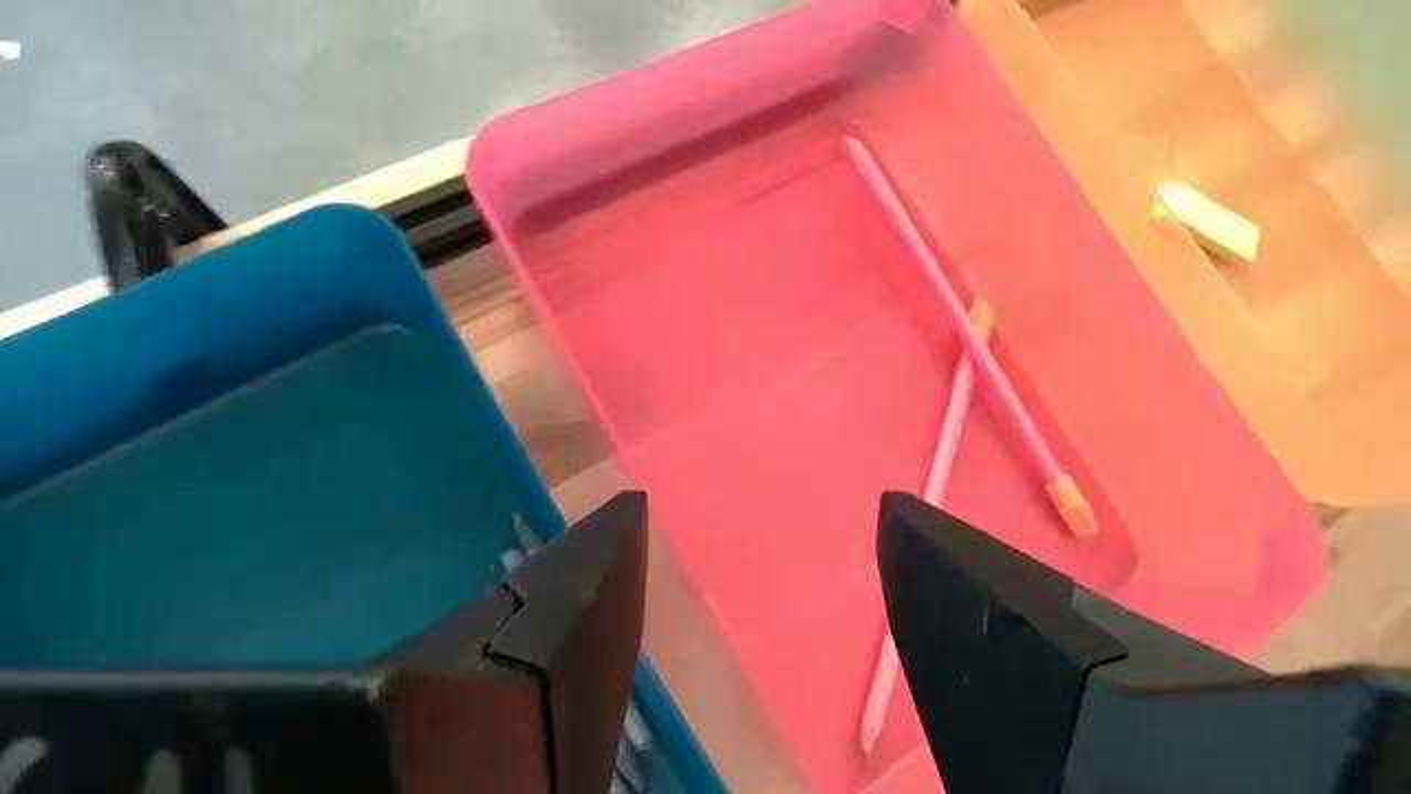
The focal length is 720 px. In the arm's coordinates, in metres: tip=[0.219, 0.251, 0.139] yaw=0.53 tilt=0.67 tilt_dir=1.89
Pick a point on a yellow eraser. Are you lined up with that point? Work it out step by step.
Yellow eraser: at (1226, 232)
Where the gripper would land if lowered straight down: (669, 583)
Offset right in the picture ≈ 0.256 m
Offset up in the picture ≈ 0.160 m
Picture right, in the arm's axes = (cos(yaw), sin(yaw)) = (cos(0.53), sin(0.53)) = (0.863, 0.506)
Picture up, in the arm's axes = (-sin(yaw), cos(yaw)) = (-0.506, 0.863)
Move = offset right · picture right + offset up · picture up = 0.256 · (0.863, 0.506) + 0.160 · (-0.506, 0.863) = (0.140, 0.268) m
Target = tip + move = (0.219, 0.251) + (0.140, 0.268) = (0.359, 0.519) m
Length of the move = √(0.140² + 0.268²) = 0.302 m
Lined up (within 0.02 m)? 0.302 ≥ 0.02, so no
